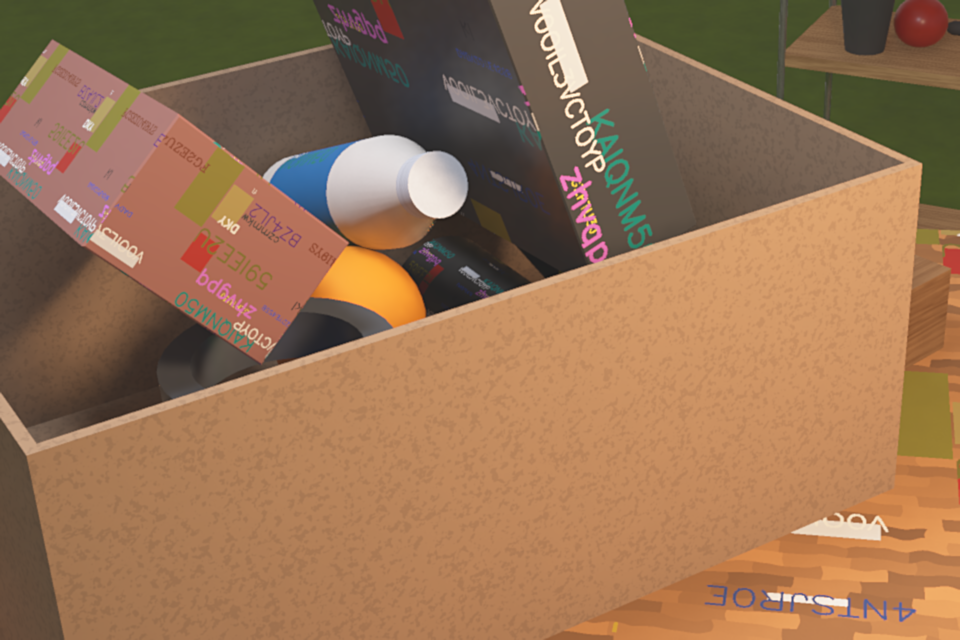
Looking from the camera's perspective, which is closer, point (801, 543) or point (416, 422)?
point (416, 422)

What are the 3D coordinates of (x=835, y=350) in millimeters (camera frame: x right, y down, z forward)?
(158, 14, 759)

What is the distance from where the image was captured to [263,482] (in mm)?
623

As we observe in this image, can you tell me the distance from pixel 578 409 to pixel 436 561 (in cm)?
8.4

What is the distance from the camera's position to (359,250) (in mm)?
815

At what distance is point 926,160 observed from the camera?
9.233ft

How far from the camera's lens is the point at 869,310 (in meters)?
0.760

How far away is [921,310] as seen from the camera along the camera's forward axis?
0.908 meters

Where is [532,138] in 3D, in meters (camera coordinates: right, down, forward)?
(0.022, -0.077, 0.726)

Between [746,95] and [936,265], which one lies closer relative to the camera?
[746,95]

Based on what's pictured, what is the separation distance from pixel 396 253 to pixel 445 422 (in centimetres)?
33.4

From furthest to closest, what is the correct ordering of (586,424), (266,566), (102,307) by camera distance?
(102,307) → (586,424) → (266,566)

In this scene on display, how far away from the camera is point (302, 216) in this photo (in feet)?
2.330

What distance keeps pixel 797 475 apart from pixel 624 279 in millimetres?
162

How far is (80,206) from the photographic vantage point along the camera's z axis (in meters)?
0.686

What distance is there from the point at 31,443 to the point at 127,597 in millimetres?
74

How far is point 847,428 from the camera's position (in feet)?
2.576
